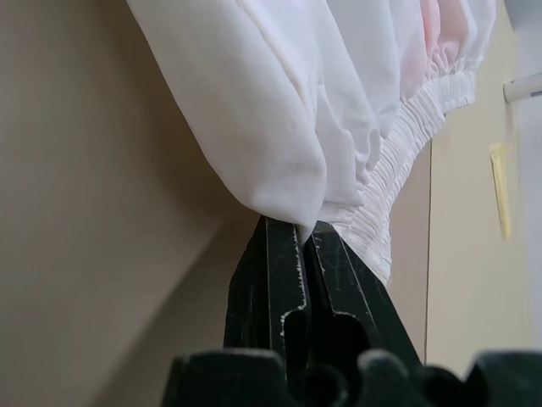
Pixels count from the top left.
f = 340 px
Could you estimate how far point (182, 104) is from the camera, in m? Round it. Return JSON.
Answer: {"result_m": 0.07}
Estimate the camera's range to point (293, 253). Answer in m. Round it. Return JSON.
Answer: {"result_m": 0.07}
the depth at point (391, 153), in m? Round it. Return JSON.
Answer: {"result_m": 0.14}
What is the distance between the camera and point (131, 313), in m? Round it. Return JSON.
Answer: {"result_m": 0.08}
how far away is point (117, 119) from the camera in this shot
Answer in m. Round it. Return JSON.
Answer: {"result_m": 0.08}
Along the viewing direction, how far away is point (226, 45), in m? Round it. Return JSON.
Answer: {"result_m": 0.06}
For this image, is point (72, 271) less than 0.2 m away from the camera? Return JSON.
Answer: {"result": true}
